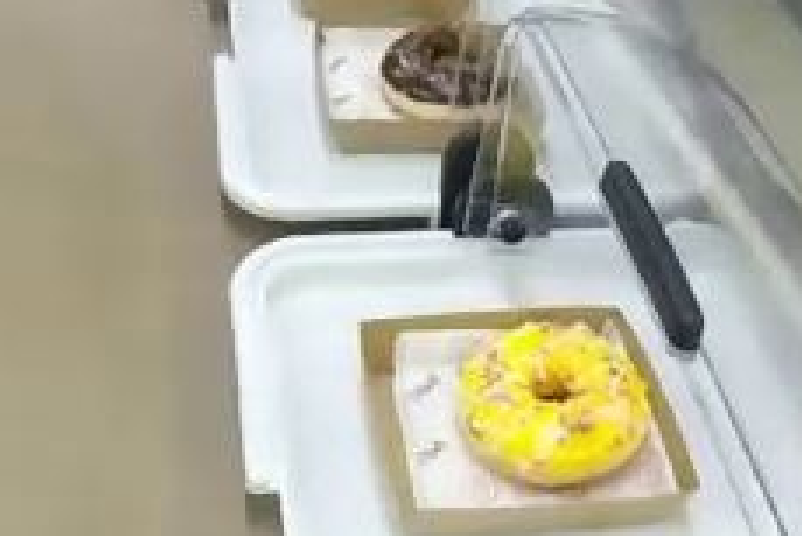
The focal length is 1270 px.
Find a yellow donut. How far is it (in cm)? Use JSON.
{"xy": [558, 415], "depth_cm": 58.7}
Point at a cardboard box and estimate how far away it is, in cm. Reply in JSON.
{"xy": [660, 481], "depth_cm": 58.6}
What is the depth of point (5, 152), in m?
0.818
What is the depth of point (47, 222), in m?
0.758
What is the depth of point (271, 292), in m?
0.683
